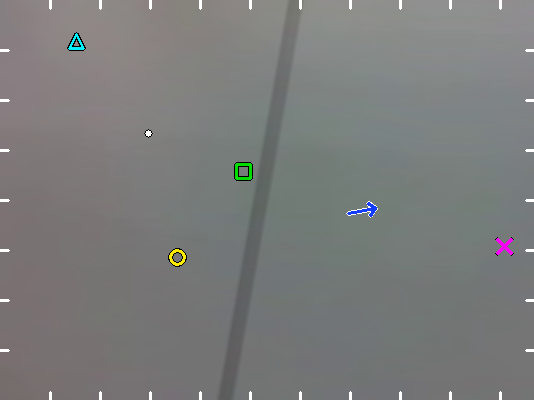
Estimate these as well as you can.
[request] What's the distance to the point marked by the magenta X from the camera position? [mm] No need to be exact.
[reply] 471 mm
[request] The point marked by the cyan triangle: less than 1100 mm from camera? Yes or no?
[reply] yes
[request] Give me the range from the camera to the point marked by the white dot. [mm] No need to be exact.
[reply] 582 mm
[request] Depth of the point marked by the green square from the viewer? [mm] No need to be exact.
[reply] 543 mm
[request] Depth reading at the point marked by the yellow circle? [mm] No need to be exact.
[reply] 513 mm
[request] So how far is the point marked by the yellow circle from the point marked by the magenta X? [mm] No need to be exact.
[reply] 315 mm
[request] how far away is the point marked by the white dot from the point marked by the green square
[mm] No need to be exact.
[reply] 127 mm
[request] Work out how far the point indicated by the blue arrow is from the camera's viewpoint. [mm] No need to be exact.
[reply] 503 mm
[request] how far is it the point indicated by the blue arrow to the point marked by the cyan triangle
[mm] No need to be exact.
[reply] 444 mm
